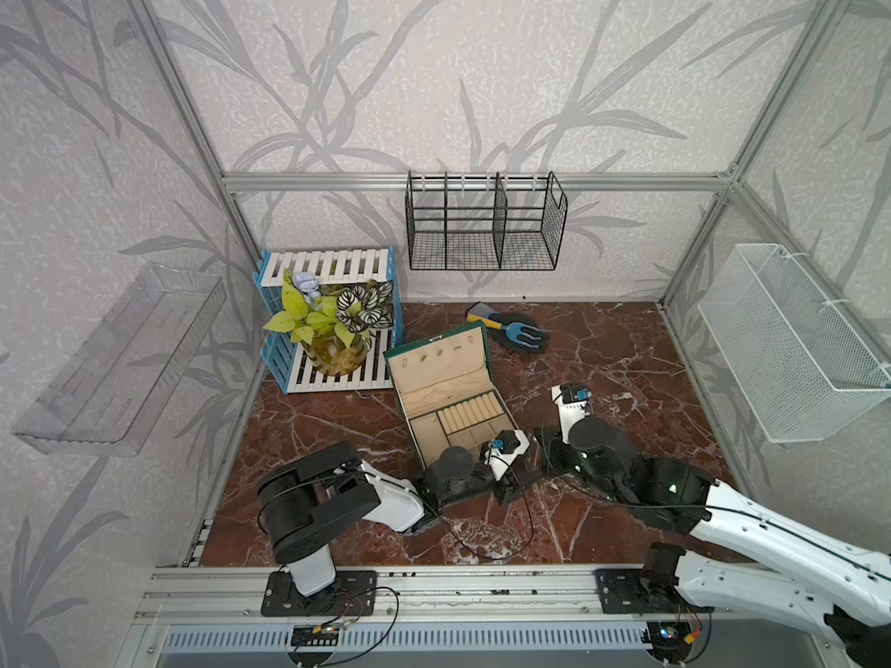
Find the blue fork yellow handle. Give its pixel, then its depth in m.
(514, 332), 1.120 m
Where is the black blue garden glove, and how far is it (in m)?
(479, 309), 1.198 m
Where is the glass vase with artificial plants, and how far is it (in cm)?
(333, 324), 84.9 cm
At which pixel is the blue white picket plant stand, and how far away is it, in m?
(331, 319), 0.851 m
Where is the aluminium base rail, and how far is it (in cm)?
(422, 617), 73.4 cm
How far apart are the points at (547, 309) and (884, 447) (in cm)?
74.1
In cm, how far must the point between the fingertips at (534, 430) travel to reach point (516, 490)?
10.9
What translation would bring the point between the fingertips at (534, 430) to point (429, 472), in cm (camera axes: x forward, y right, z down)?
-9.2, -18.2, 4.5
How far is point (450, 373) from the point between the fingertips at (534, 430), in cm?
26.0
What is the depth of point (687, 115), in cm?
87.7
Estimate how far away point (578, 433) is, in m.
0.547
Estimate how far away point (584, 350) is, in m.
1.117
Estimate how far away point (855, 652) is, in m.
0.447
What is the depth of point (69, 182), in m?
0.607
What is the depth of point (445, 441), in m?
0.888
